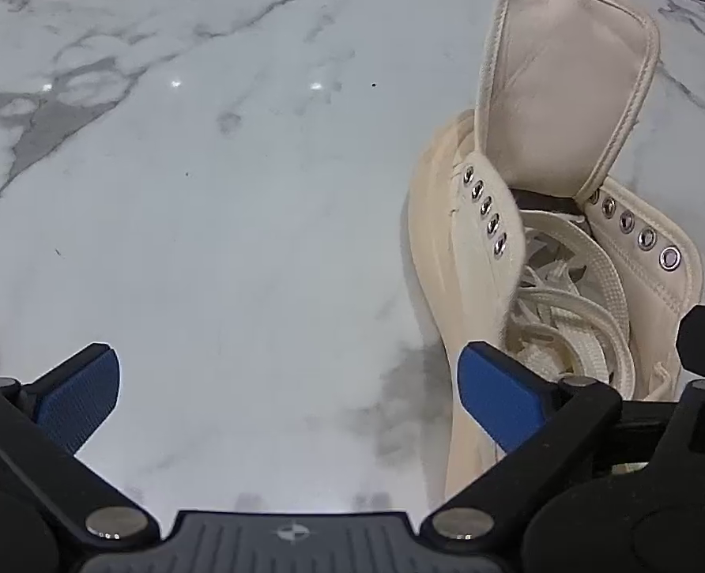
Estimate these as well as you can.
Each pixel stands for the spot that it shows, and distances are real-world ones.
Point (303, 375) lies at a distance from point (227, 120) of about 184 millimeters.
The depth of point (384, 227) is 330 millimeters.
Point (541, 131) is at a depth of 255 millimeters.
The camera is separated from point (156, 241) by 308 millimeters.
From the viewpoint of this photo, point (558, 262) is 275 millimeters away.
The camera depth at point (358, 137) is 368 millimeters.
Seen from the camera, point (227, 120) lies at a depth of 365 millimeters.
